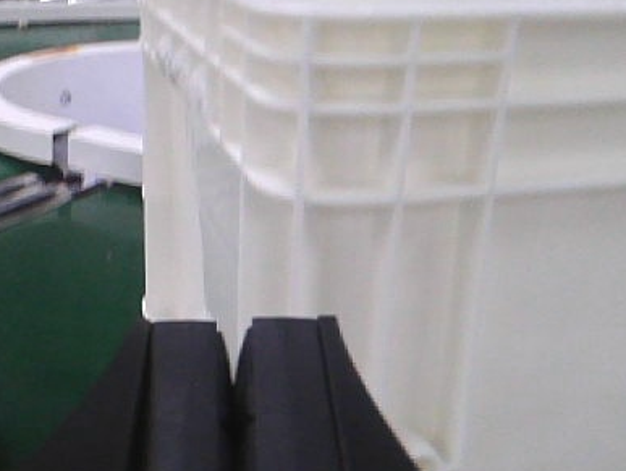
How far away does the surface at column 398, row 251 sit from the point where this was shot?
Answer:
Roughly 23.7 centimeters.
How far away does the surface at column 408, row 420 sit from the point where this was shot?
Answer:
Roughly 26.5 centimeters.
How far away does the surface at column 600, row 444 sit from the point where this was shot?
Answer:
Roughly 28.9 centimeters.
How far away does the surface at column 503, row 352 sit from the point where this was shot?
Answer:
Roughly 26.2 centimeters.
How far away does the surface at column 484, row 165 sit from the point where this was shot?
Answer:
Roughly 23.2 centimeters.
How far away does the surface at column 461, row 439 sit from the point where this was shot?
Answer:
Roughly 26.6 centimeters.
